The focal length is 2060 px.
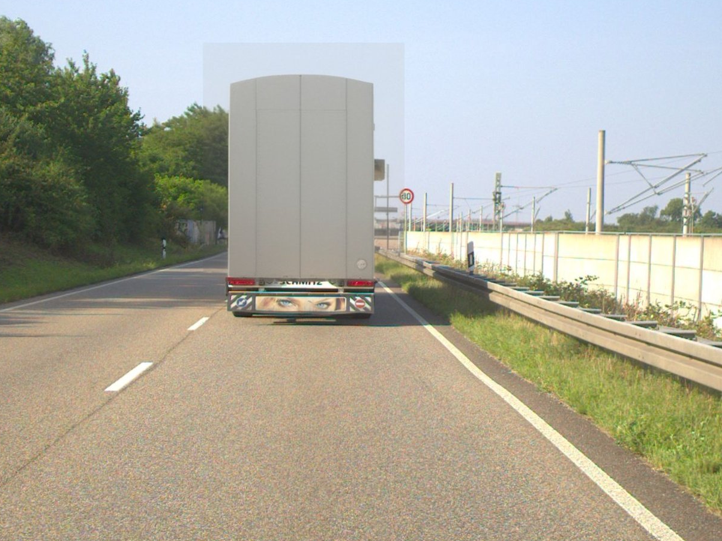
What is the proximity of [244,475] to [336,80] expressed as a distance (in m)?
19.3

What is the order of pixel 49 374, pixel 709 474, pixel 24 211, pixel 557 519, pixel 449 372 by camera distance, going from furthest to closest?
pixel 24 211 → pixel 449 372 → pixel 49 374 → pixel 709 474 → pixel 557 519

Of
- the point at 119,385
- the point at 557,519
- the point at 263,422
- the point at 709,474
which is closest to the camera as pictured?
the point at 557,519

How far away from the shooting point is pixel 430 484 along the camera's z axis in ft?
41.5

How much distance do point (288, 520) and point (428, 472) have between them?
7.81 ft

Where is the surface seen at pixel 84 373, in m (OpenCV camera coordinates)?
(-2.90, 1.08, 21.52)

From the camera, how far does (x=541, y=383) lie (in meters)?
21.1

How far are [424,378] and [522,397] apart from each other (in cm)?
277

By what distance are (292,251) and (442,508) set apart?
67.1ft

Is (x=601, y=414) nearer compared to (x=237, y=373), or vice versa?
(x=601, y=414)

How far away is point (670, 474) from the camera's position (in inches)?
517

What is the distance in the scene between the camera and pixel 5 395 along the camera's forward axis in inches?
737

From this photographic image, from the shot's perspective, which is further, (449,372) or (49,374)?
(449,372)

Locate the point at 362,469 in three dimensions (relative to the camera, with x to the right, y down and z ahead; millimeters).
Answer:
(8, 1277, 13309)

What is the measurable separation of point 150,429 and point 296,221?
16316 mm

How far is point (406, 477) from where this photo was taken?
13012 mm

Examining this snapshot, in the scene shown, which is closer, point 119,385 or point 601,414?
point 601,414

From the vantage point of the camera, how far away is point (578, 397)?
18.6 meters

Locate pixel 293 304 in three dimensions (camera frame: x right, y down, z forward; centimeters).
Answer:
(-105, 53, 3185)

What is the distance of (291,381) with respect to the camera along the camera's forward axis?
69.4ft

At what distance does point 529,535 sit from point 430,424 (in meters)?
5.68

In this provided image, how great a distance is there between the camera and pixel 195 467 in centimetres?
1345

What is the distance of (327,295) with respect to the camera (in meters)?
38.3
